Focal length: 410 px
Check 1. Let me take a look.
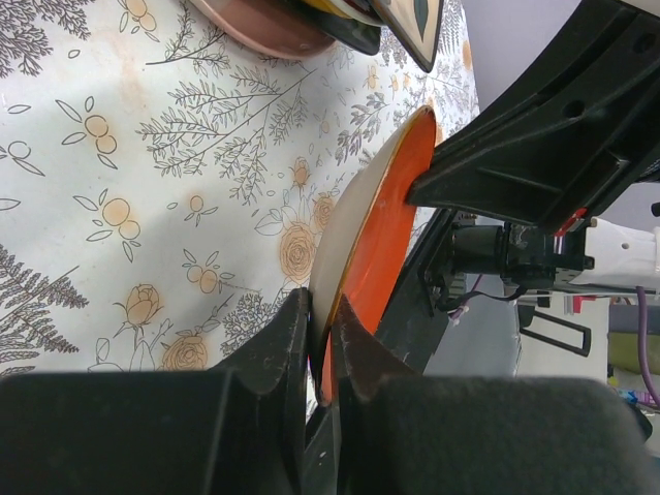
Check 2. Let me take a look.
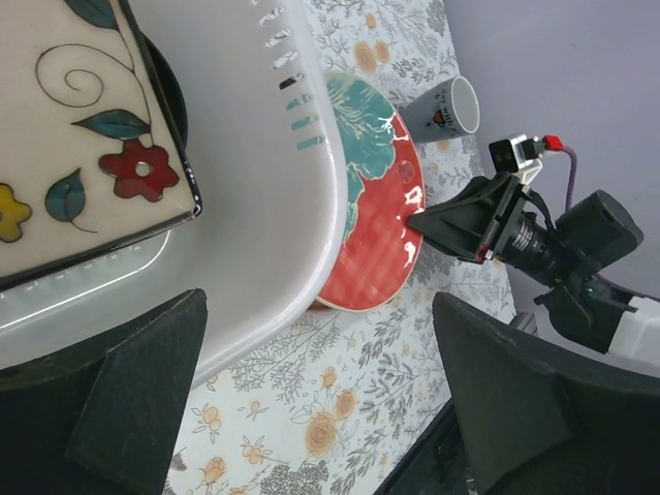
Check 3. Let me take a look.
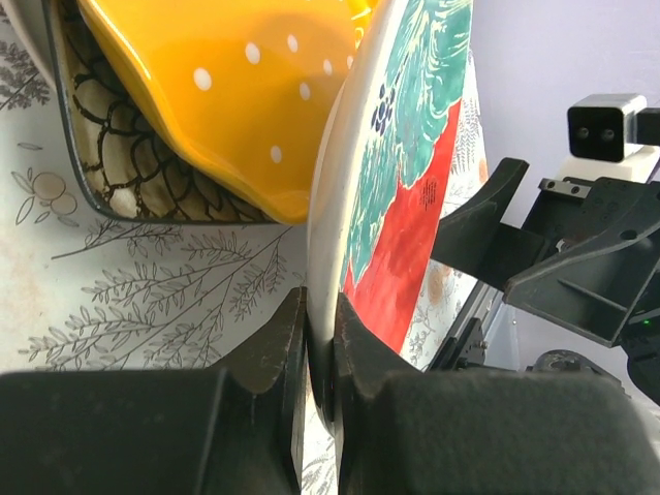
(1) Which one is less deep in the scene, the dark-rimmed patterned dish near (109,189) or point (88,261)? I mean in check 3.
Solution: The dark-rimmed patterned dish near (109,189)
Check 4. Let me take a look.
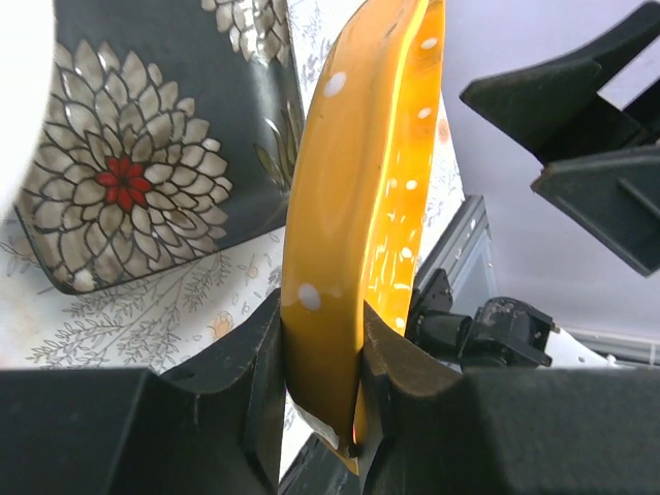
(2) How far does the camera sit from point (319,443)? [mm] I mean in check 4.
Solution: Around 385 millimetres
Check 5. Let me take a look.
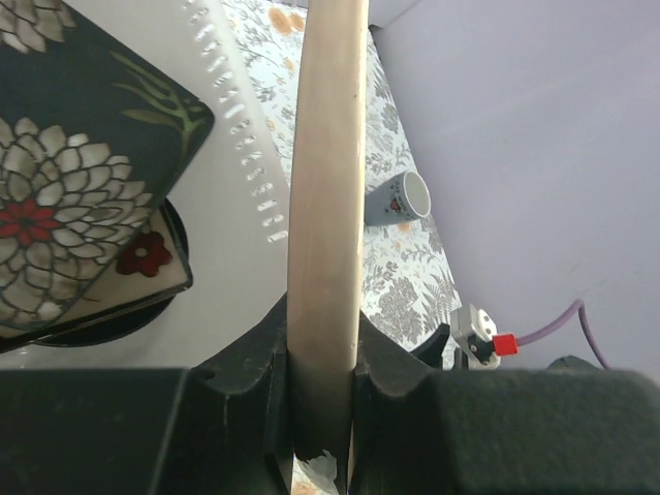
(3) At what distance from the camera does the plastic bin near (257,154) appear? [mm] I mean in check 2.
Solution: Around 252 millimetres
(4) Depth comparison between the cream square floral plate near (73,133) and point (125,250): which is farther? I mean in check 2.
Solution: Point (125,250)
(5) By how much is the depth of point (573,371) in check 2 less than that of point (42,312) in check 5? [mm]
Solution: 114 millimetres
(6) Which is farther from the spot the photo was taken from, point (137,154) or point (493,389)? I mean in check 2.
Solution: Point (137,154)
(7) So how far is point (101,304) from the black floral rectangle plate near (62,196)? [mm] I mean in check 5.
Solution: Around 72 millimetres
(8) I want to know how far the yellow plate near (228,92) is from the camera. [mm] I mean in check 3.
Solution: Around 155 millimetres
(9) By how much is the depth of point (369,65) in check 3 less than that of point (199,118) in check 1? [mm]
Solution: 99 millimetres
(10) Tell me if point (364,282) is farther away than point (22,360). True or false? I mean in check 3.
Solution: True
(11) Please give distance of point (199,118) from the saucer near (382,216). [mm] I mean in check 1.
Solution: Around 110 millimetres
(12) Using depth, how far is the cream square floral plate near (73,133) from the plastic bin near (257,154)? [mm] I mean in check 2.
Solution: Around 107 millimetres
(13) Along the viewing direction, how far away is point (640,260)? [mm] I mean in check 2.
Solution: Around 630 millimetres
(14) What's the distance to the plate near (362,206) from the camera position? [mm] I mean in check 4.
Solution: Around 87 millimetres
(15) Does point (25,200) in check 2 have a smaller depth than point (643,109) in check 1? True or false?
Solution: False
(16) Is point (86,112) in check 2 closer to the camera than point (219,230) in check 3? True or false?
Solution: False
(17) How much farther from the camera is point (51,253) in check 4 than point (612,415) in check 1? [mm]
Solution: 146 millimetres
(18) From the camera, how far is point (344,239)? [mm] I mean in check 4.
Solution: Around 88 millimetres
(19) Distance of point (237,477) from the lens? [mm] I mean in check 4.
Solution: Around 69 millimetres
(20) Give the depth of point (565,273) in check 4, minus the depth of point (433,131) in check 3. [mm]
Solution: 469 millimetres
